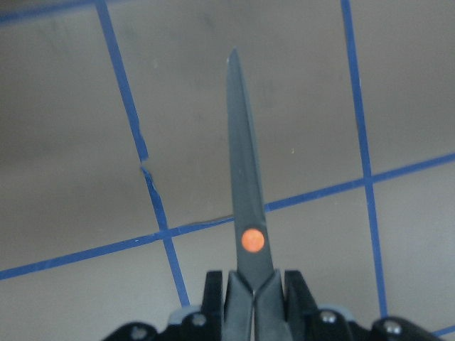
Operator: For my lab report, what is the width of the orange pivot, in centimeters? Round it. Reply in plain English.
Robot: In reality, the orange pivot is 1 cm wide.
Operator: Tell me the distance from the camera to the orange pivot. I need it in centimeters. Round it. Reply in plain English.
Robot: The scene depth at the orange pivot is 14 cm.
